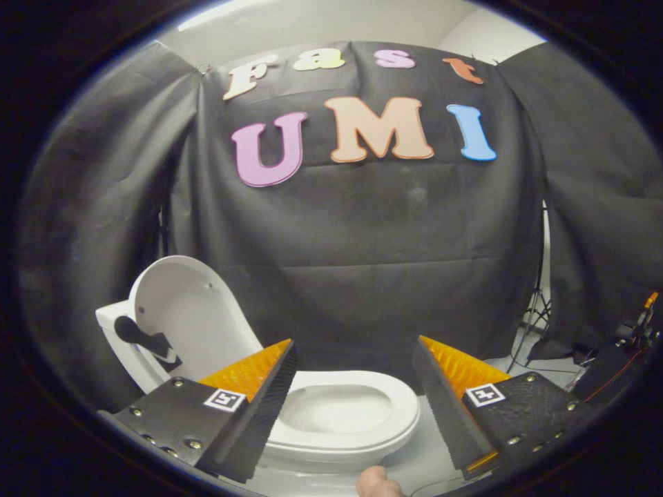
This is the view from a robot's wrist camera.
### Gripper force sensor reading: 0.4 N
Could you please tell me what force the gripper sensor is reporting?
It reports 0.4 N.

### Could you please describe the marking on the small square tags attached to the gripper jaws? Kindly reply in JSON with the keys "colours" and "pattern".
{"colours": ["black", "white"], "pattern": "blocky square marker"}

### whether the toilet lid at x=188, y=317 is farther from the viewer than point x=413, y=211
Nope

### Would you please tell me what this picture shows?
A fisheye view past two gripper jaws shows a white toilet with its lid raised, in front of a dark curtain with colourful letters reading "Fast UMI".

### Work out how far point x=376, y=186 is from the camera's viewpoint. [millimetres] Just the number.
717

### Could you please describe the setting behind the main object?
It appears to be an indoor space with black fabric hung up as a backdrop.

### Need depth of point x=311, y=128 from the camera. [millimetres] Just the number.
729

